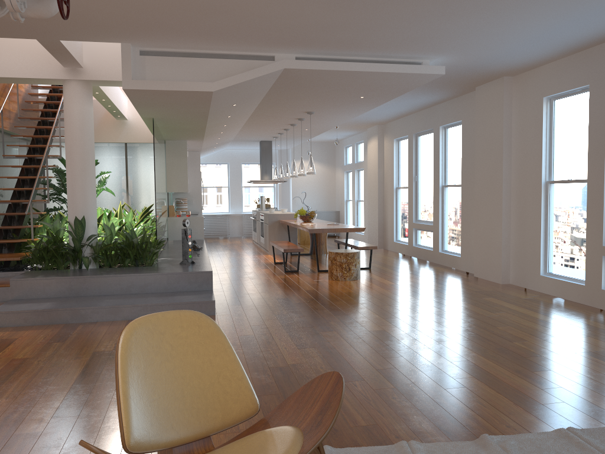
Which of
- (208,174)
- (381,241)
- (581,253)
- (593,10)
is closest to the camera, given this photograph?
(593,10)

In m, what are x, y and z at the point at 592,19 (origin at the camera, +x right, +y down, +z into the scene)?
(2.52, -1.80, 4.57)

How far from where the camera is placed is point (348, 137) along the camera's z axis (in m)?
13.9

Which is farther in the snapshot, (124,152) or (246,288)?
(124,152)

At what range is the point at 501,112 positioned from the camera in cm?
683

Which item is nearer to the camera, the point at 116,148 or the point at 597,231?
the point at 597,231

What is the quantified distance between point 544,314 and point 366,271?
3.38 metres

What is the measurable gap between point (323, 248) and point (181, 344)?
28.0ft

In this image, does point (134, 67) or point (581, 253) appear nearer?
point (134, 67)

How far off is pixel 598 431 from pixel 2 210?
8.44m

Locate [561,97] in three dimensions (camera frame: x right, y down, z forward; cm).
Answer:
(299, -150, 605)

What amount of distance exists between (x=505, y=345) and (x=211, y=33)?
12.2ft

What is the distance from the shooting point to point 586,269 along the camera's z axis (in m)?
5.60

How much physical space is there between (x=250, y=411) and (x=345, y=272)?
5.30 m

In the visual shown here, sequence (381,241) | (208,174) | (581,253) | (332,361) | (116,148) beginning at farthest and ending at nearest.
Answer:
(208,174)
(381,241)
(116,148)
(581,253)
(332,361)

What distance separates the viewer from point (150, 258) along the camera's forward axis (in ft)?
20.7

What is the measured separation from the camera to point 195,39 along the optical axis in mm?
5019

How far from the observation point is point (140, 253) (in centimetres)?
631

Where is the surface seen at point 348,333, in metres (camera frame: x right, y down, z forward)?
(0.40, 0.93, 4.57)

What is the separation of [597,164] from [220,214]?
1103 cm

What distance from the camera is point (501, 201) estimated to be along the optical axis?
6882mm

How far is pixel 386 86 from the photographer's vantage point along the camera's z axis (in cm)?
639

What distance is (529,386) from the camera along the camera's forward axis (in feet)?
10.8
